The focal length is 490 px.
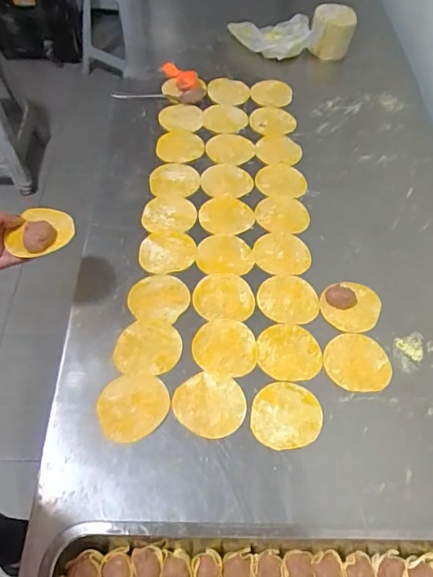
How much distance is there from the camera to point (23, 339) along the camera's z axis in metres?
1.52

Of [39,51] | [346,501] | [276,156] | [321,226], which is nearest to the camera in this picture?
[346,501]

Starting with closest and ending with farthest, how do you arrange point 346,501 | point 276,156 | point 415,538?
point 415,538 < point 346,501 < point 276,156

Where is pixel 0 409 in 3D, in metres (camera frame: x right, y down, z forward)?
(-0.620, 0.350, 1.400)

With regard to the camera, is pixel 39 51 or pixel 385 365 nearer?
pixel 385 365

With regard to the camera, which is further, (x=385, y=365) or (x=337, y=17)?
(x=337, y=17)

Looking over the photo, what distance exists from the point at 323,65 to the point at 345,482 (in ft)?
2.78

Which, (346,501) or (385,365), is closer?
(346,501)

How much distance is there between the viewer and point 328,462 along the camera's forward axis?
54.1 centimetres

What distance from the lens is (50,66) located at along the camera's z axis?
7.606 ft

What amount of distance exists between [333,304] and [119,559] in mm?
399

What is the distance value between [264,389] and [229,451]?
0.282 feet

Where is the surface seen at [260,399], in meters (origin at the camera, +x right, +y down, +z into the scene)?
(0.053, 0.133, 0.579)

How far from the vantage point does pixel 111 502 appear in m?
0.51

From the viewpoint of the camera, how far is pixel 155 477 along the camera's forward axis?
1.730ft

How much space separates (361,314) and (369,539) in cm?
28.9

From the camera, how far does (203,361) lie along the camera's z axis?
60.7 centimetres

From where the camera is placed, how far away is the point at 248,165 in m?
0.83

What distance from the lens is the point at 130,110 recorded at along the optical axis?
0.94 metres

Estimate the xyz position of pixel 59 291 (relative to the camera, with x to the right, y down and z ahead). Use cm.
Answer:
(-50.2, 1.0, 156.9)

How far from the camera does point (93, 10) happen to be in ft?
7.86

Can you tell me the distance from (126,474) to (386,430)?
302 mm

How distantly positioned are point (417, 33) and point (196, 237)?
2.130 feet
